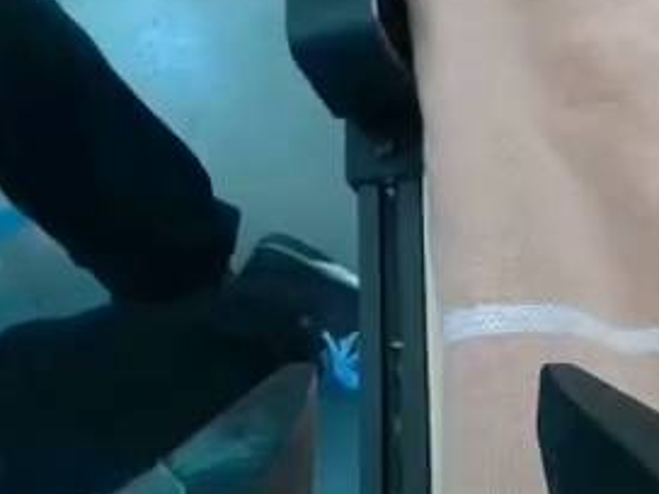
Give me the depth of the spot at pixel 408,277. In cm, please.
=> 23 cm.
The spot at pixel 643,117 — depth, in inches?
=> 9 in.
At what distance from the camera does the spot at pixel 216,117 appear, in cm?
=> 104 cm.
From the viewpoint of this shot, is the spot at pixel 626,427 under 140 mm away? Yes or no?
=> Yes.
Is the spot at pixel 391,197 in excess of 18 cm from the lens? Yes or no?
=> Yes.
